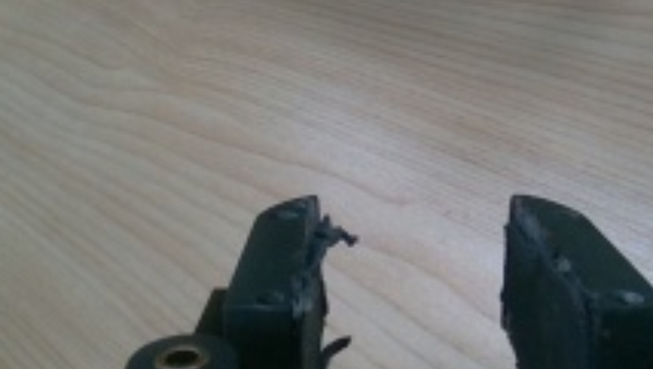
Prompt: From this vantage point, how far off is pixel column 276, row 239?
Response: The depth of pixel column 276, row 239 is 9.2 centimeters.

Prompt: distance from camera to pixel column 263, row 138?
Response: The distance from the camera to pixel column 263, row 138 comes out to 23.6 centimeters.

Prompt: What depth would a depth sensor at the camera report for pixel column 358, row 315?
Response: Pixel column 358, row 315 sits 18.9 centimeters from the camera.

Prompt: Check whether the distance from the camera to pixel column 196, row 224 exceeds 11 centimeters.
Response: Yes.

Prompt: Could you estimate how far pixel column 486, row 340 is from the camera?
Response: The depth of pixel column 486, row 340 is 16.9 centimeters.

Prompt: Kindly provide the distance between pixel column 276, row 239 and pixel column 196, row 224.
Response: From pixel column 276, row 239 to pixel column 196, row 224 it is 14.5 centimeters.

